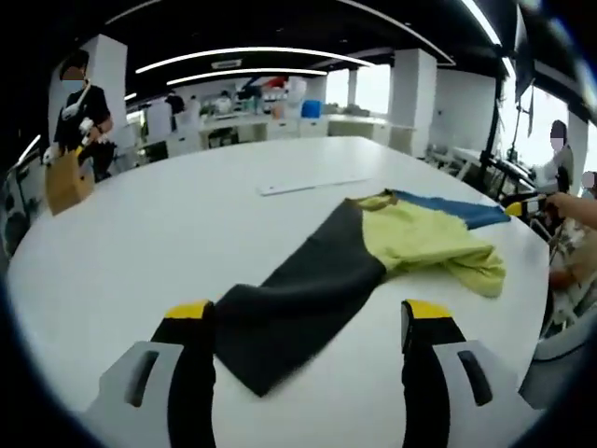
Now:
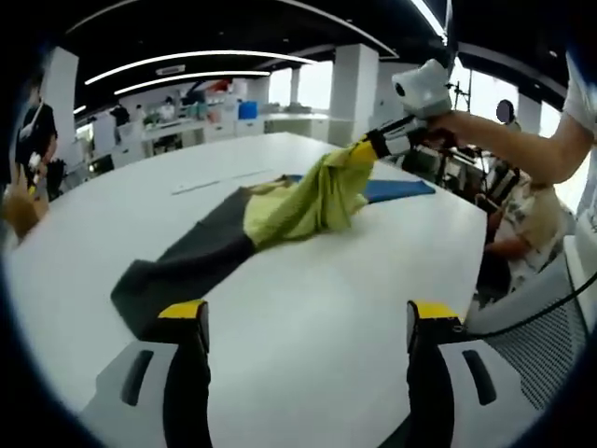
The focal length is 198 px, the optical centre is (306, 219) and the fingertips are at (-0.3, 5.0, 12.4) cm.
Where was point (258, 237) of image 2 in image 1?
[392, 265]
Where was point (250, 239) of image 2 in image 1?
[384, 267]
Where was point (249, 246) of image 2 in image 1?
[380, 275]
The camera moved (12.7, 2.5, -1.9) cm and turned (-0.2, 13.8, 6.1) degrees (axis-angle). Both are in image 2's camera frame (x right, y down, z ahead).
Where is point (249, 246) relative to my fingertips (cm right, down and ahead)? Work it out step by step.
In image 1: (380, 275)
Lens distortion: too large to triangulate
Depth by eye ~ 26.9 cm
Right of the camera ~ -8.0 cm
Down from the camera ~ 3.8 cm
Offset = (right, down, depth) - fingertips = (-8.0, 3.8, 26.9) - (-0.3, 5.0, 12.4) = (-7.7, -1.2, 14.5) cm
If I closed now, would that point be between the fingertips? no
